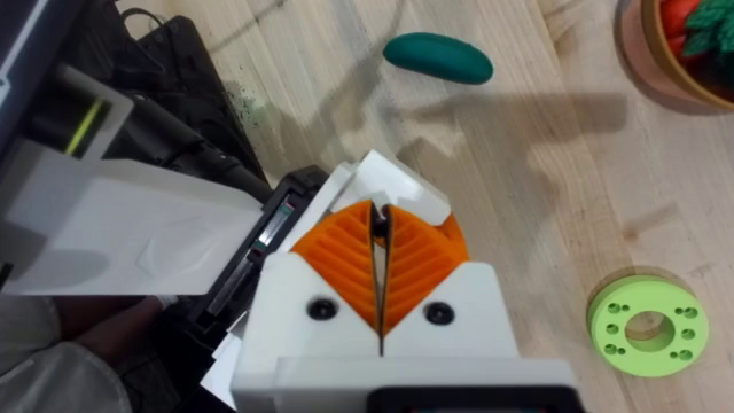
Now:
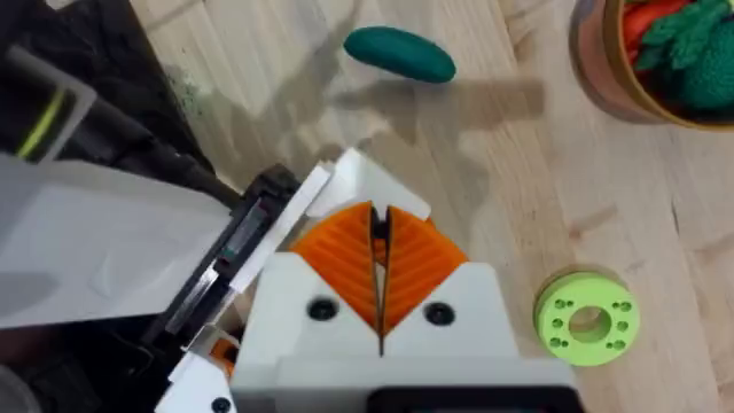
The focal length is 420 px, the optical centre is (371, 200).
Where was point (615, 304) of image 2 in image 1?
[678, 310]
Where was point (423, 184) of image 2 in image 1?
[465, 184]
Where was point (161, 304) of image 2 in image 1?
[202, 288]
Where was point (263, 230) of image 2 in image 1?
[290, 224]
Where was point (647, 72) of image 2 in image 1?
[698, 58]
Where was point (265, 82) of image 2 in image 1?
[312, 92]
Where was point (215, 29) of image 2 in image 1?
[267, 47]
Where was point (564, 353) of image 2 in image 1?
[622, 362]
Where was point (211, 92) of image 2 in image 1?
[265, 104]
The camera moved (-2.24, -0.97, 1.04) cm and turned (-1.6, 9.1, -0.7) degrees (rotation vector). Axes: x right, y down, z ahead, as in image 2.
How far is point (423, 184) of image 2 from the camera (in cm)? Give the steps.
Match in image 1: (465, 184)
Lens distortion: small
Without the rotation = (465, 184) rotated by (1.6, -9.1, 0.7) degrees = (397, 173)
Disparity in x = 397 - 423 = -26 px
Pixels from centre = 397 - 371 = 26 px
Depth = (focal length · move right - pixels from centre · move ahead) / disparity = (420 · (-2.24) - 26 · 1.04) / (-26) = (-940.8 - 27.04) / (-26) = -967.84 / (-26) = 37.2 cm
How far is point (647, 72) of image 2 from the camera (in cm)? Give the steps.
Match in image 1: (698, 58)
Lens distortion: small
Without the rotation = (698, 58) rotated by (1.6, -9.1, 0.7) degrees = (606, 63)
Disparity in x = 606 - 647 = -41 px
Pixels from centre = 606 - 371 = 235 px
Depth = (focal length · move right - pixels from centre · move ahead) / disparity = (420 · (-2.24) - 235 · 1.04) / (-41) = (-940.8 - 244.4) / (-41) = -1185.2 / (-41) = 28.9 cm
